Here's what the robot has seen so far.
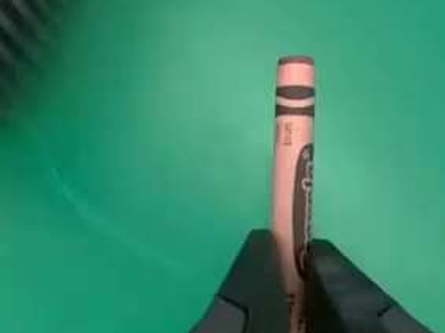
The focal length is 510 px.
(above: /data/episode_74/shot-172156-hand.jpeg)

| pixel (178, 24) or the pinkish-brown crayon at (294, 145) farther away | pixel (178, 24) |
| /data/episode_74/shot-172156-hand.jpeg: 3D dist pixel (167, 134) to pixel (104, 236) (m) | 0.038 |
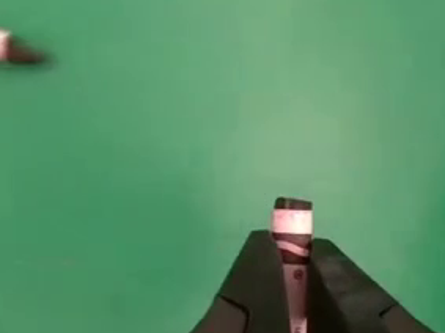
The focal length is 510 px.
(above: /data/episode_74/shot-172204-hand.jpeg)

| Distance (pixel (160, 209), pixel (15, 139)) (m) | 0.052 |
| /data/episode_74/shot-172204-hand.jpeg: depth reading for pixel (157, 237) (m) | 0.176 |
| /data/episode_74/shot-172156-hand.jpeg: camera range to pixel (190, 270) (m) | 0.157 |
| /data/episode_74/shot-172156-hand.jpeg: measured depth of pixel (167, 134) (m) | 0.169 |
